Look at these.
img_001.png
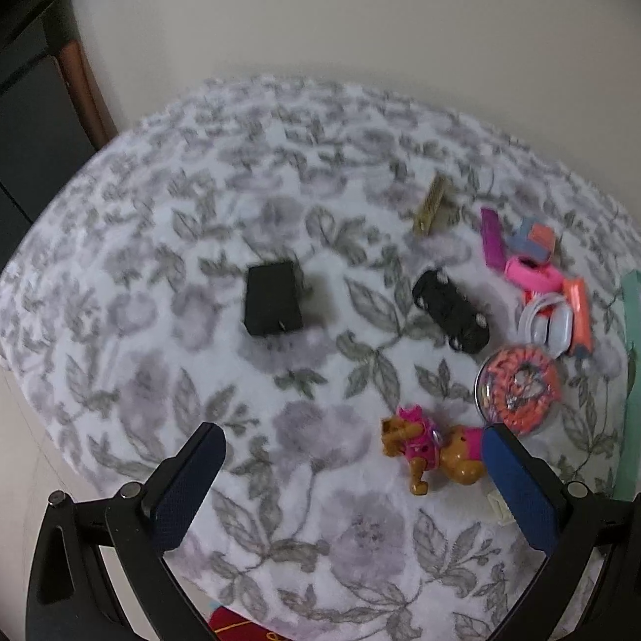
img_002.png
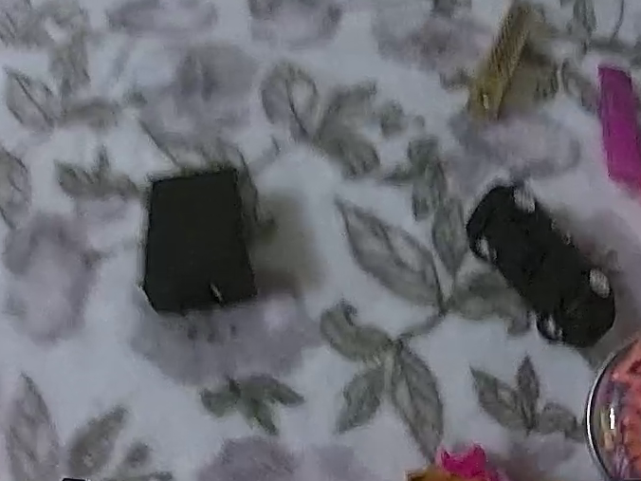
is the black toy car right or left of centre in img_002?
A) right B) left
A

